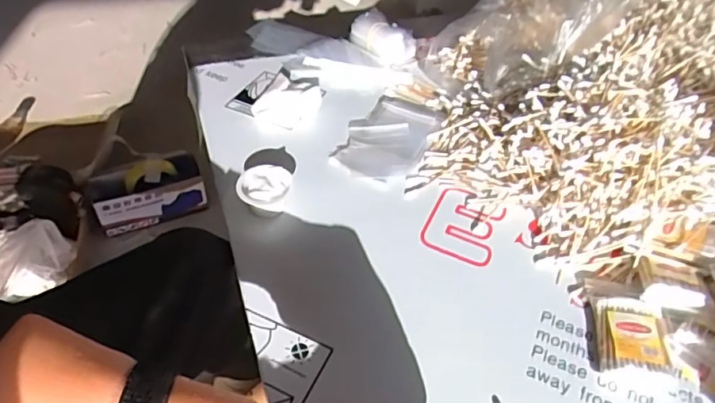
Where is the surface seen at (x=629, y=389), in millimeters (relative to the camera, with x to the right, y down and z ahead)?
(216, 149, 416)

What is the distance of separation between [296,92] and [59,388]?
1.422 ft

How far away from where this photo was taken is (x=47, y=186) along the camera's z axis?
3.059ft

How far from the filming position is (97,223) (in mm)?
1009

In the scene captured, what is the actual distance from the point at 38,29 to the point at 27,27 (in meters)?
0.05

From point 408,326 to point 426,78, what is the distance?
1.238ft

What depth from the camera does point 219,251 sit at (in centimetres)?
50.3

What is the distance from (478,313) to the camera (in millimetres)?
459

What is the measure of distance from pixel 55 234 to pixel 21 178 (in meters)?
0.20

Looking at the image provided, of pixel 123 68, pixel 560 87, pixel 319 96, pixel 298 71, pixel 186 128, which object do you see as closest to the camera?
pixel 560 87

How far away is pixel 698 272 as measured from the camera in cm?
47.2

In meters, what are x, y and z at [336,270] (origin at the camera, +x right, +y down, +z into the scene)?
(-0.019, 0.063, 0.484)

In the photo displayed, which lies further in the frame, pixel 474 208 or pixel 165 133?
pixel 165 133

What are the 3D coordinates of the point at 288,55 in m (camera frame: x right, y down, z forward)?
(-0.093, -0.197, 0.709)

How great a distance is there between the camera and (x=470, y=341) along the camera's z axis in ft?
1.45

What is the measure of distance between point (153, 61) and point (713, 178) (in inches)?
54.93

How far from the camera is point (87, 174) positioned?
1053mm

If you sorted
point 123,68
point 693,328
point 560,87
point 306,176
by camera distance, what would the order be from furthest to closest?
point 123,68, point 306,176, point 560,87, point 693,328

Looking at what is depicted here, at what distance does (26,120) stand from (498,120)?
3.858ft

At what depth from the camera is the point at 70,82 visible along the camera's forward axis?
4.607 ft

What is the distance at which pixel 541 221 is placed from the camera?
512 millimetres

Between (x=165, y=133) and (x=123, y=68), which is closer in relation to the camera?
(x=165, y=133)

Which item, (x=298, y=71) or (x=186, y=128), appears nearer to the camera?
(x=298, y=71)
